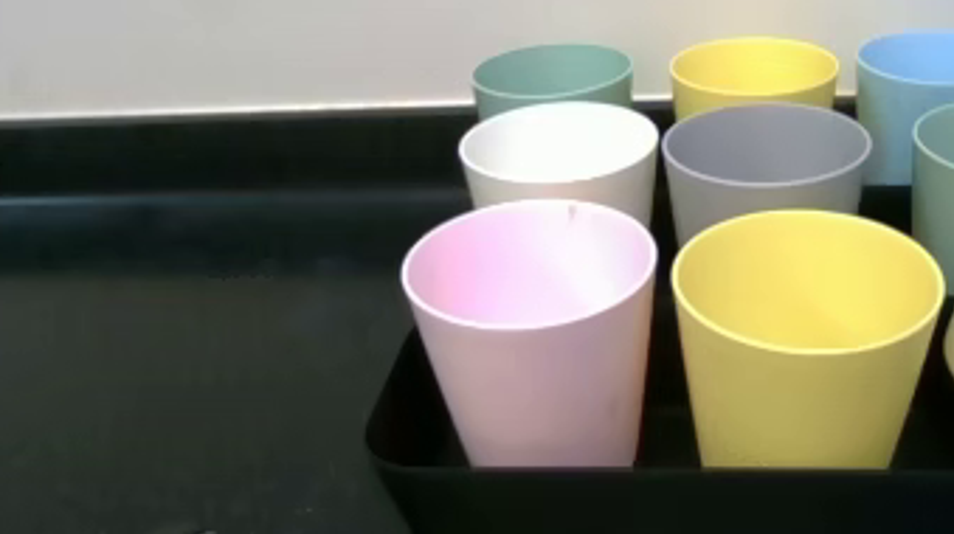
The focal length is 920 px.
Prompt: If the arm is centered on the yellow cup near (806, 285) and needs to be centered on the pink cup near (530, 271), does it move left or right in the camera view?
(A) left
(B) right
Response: (A) left

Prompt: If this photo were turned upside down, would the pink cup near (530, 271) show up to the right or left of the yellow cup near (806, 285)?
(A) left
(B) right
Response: (B) right

